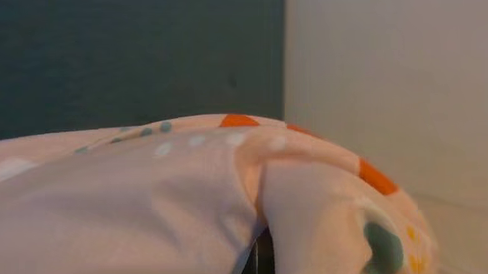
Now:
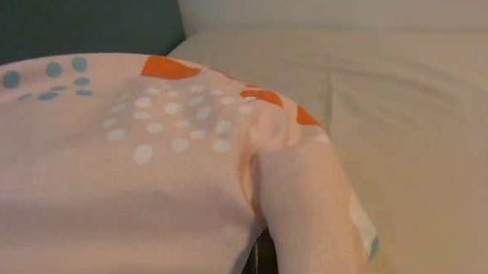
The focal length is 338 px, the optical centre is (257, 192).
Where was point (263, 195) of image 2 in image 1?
moved
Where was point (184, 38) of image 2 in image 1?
hidden
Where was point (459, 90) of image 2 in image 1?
out of view
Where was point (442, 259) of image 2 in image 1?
out of view
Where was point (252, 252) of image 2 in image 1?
on the gripper
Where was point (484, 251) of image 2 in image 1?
out of view
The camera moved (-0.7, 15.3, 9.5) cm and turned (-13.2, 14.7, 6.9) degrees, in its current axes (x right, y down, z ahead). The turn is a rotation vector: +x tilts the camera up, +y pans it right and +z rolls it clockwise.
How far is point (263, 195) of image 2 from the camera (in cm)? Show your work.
Same point in image 1: it moved, so can't triangulate
Depth ≈ 9.9 cm
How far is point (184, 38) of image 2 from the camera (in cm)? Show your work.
Same point in image 1: hidden, so can't triangulate
Depth ≈ 87.3 cm
